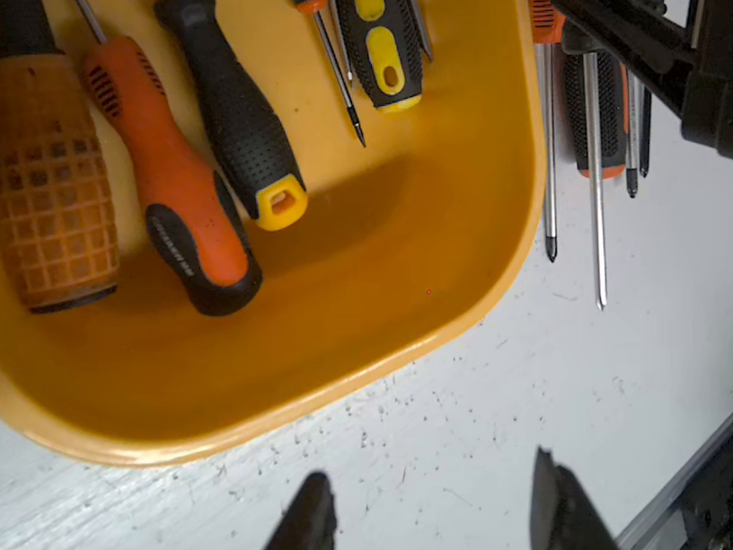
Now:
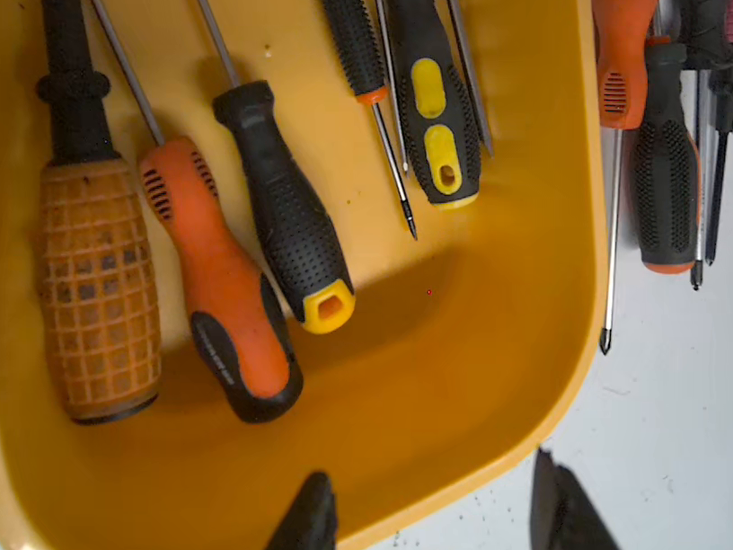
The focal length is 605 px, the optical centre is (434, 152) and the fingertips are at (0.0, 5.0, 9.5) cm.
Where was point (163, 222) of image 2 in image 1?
[111, 119]
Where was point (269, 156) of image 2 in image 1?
[214, 55]
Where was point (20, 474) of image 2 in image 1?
out of view
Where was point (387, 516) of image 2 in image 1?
[339, 379]
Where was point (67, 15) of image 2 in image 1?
out of view
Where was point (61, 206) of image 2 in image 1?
[7, 97]
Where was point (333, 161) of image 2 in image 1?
[278, 70]
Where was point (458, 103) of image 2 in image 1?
[397, 8]
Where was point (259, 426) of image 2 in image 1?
[220, 318]
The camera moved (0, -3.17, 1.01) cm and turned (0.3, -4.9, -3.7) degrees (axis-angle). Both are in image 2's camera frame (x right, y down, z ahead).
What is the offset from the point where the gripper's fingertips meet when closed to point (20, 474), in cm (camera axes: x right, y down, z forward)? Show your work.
Same point in image 1: out of view, so can't triangulate
Depth ≈ 11.9 cm
Right of the camera ≈ -8.2 cm
Down from the camera ≈ 6.0 cm
From the fingertips = (right, down, depth) − fingertips = (-8.2, 6.0, 11.9) − (0.0, 5.0, 9.5) = (-8.2, 1.0, 2.4) cm
If I closed now, would that point be between the fingertips? no
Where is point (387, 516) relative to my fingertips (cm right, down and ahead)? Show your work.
Same point in image 1: (339, 379)
Lens distortion: small
With the camera's turn undone = (339, 379) rotated by (-0.3, 4.9, 3.7) degrees = (377, 375)
Shift in y = 375 − 516 = -141 px
Pixels from centre = 375 − 152 = 223 px
Depth = (focal length × move down − pixels from centre × move ahead) / shift = (605 × (-3.17) − 223 × 1.01) / (-141) = (-1917.85 − 225.23) / (-141) = -2143.08 / (-141) = 15.2 cm
Right of the camera ≈ -1.2 cm
Down from the camera ≈ 8.6 cm
From the fingertips = (right, down, depth) − fingertips = (-1.2, 8.6, 15.2) − (0.0, 5.0, 9.5) = (-1.2, 3.6, 5.7) cm
If I closed now, would that point be between the fingertips? no
